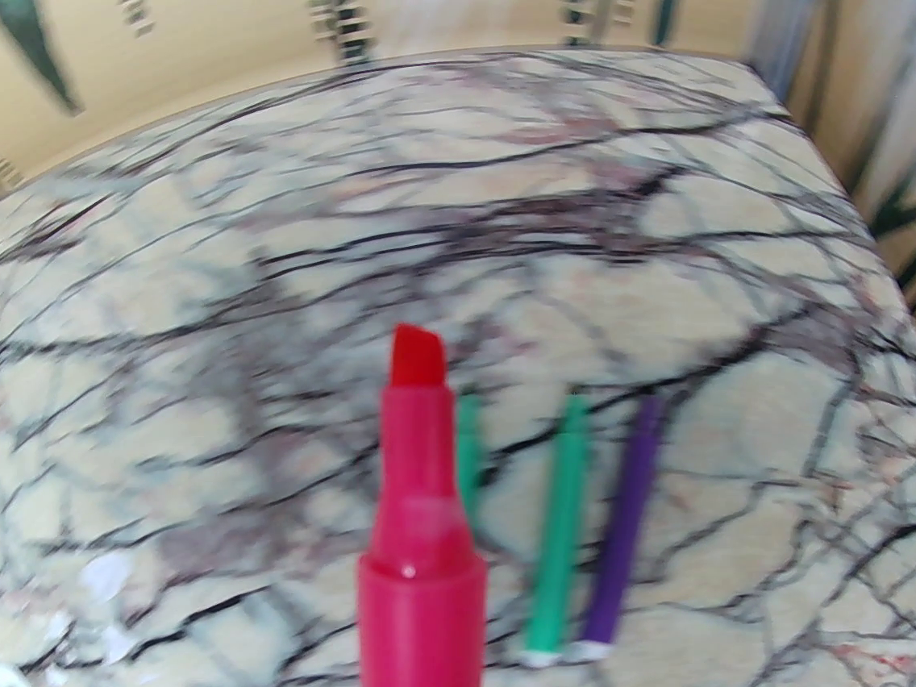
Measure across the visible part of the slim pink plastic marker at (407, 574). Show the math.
Actual size ~ 1.3 cm
Opposite edges: (358, 574), (485, 574)
Apparent size = 485 - 358 = 127 px
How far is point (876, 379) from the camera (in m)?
0.23
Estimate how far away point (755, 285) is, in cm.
25.7
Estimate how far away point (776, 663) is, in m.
0.19
